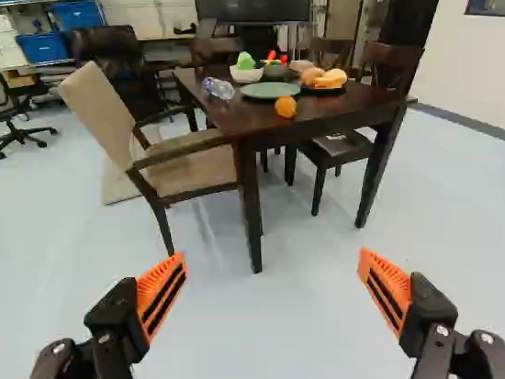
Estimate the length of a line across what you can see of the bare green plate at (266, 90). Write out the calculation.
Real size ≈ 25.2 cm
Edge pixels: (240, 90), (300, 90)
Apparent size = 300 − 240 = 60 px
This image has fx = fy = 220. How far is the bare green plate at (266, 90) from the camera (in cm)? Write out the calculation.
Distance from the camera = focal length × real size ÷ apparent size = 220 × 25.2 ÷ 60 = 92.4 cm
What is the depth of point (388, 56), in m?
1.087
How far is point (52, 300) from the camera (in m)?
0.955
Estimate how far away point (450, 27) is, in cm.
247.7
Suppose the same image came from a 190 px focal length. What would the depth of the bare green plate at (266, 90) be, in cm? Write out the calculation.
Distance from the camera = focal length × real size ÷ apparent size = 190 × 25.2 ÷ 60 = 79.8 cm
